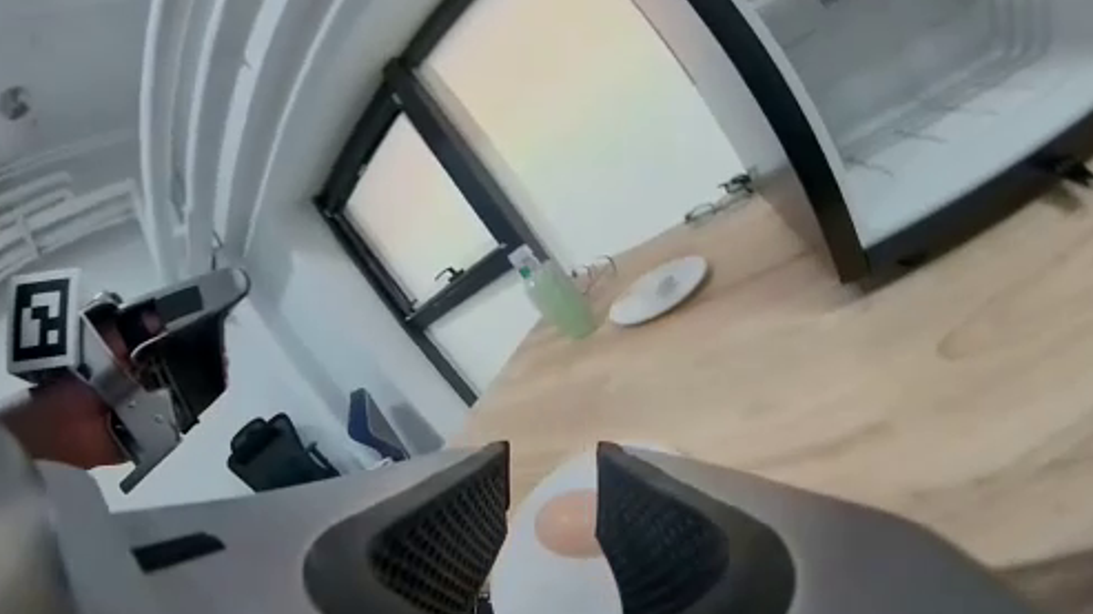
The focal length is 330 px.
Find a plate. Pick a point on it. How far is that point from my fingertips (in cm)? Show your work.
Where the fingertips would meet: at (531, 438), depth ~ 10.7 cm
Plate: at (664, 289), depth ~ 43.0 cm
Forward = object depth - fingertip depth = 43.0 - 10.7 = 32.3 cm
Right of the fingertips ~ 15.5 cm
Down from the fingertips ~ -4.2 cm
Straight-line distance = sqrt(forward**2 + right**2 + down**2) = sqrt(32.3**2 + 15.5**2 + (-4.2)**2) = 36.1 cm
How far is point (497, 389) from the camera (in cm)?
53.0
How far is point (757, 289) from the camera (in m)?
0.313
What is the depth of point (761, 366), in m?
0.225
